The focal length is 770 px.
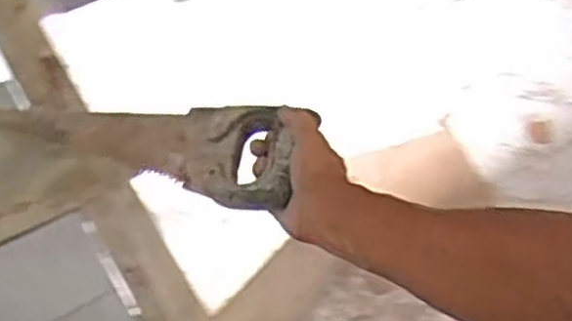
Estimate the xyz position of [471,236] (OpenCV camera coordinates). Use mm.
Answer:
(129, 53, 525)

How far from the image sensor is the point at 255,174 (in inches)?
26.26

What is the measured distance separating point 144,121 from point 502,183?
1187mm

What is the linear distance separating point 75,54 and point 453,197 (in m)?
1.168

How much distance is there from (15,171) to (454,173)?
1135 mm

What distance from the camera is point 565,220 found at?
1.597 ft

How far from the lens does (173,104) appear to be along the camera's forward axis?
2.439m

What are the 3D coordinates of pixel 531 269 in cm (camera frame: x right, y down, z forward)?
(15.9, 7.1, 48.9)

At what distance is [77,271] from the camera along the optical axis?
47.42 inches

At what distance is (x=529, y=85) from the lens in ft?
6.308

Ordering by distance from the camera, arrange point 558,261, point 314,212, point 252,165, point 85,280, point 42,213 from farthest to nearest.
point 85,280, point 42,213, point 252,165, point 314,212, point 558,261

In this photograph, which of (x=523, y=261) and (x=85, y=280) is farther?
(x=85, y=280)

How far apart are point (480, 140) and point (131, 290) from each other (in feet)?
3.147

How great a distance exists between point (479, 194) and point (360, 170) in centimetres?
29.8

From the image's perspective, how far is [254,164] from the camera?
2.192 feet

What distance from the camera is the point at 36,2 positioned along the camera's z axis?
2498mm

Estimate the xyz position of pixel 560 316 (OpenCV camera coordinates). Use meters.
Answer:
(0.171, 0.097, 0.468)

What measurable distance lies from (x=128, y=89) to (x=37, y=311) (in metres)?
1.246

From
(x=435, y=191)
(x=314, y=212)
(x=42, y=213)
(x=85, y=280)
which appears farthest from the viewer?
(x=435, y=191)

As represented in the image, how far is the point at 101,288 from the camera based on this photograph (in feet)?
4.104

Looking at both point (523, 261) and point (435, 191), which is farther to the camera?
point (435, 191)

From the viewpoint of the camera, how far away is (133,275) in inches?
49.33

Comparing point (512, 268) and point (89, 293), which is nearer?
point (512, 268)
